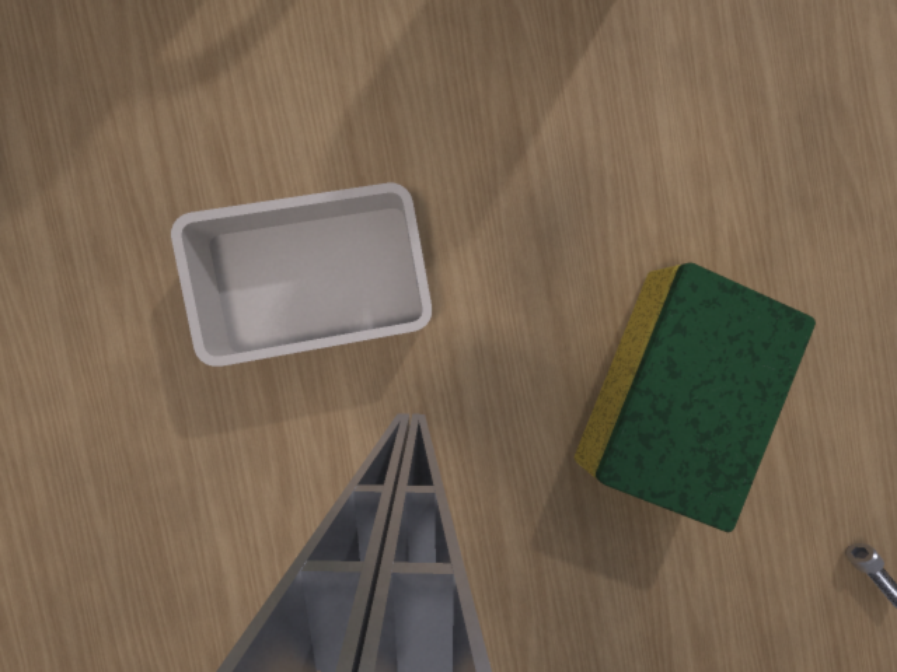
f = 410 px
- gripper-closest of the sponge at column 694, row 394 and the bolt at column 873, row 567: the sponge
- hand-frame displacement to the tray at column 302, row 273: left by 6 centimeters, up by 2 centimeters, forward by 10 centimeters
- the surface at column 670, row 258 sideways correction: right by 11 centimeters
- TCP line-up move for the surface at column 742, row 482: right by 13 centimeters, down by 6 centimeters
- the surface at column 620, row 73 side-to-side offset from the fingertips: right by 9 centimeters
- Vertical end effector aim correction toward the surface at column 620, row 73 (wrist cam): up
